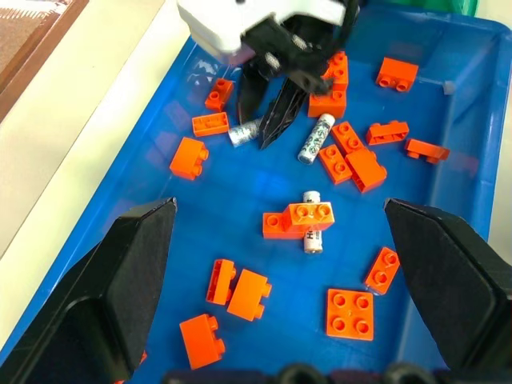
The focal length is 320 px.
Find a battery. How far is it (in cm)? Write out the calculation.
Pixel: (308, 154)
Opposite edges: (303, 163), (329, 114)
Size in the image = √((329 - 303)² + (163 - 114)²) = 55 px
Actual size ≈ 4.7 cm
Distance from the camera = focal length · actual size / size in the image = 320 · 4.7 / 55 = 27.3 cm
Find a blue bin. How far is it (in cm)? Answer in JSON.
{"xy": [452, 110], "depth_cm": 26.6}
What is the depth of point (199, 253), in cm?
24.2
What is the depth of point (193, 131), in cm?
27.5
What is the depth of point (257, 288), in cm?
21.8
